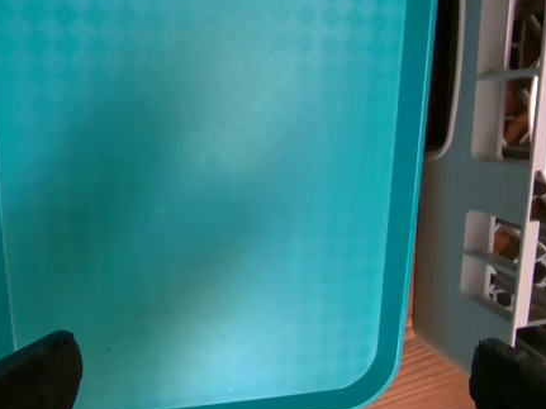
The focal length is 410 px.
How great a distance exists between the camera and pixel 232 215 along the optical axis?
0.298 meters

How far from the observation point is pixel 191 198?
11.41 inches

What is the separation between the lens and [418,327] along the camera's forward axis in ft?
1.141

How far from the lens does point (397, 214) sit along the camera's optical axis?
32.0 centimetres

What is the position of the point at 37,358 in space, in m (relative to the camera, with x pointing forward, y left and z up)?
(0.080, 0.046, -0.030)

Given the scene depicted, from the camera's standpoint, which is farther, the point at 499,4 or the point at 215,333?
the point at 215,333

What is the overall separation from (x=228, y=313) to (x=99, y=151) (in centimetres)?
14.8

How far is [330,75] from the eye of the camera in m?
0.293

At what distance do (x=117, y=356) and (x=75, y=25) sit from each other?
8.92 inches

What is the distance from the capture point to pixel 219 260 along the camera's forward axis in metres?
0.303

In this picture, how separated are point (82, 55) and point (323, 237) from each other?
0.675 feet

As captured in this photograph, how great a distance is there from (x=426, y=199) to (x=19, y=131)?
290mm

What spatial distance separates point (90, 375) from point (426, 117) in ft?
1.014

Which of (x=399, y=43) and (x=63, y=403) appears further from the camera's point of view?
(x=399, y=43)

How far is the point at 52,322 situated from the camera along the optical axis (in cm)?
28.7

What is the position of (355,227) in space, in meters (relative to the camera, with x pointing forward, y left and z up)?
(0.321, -0.064, -0.018)

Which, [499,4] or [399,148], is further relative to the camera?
[399,148]

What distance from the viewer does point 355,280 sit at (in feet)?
1.082

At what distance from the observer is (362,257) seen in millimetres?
327

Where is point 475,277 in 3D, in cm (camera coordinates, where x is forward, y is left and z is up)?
(28.6, -14.3, -5.2)

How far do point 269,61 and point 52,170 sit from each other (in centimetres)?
16.0

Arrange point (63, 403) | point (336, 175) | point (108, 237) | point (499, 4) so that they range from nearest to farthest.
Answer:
1. point (63, 403)
2. point (499, 4)
3. point (108, 237)
4. point (336, 175)

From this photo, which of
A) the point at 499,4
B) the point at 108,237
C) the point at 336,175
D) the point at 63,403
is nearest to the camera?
the point at 63,403
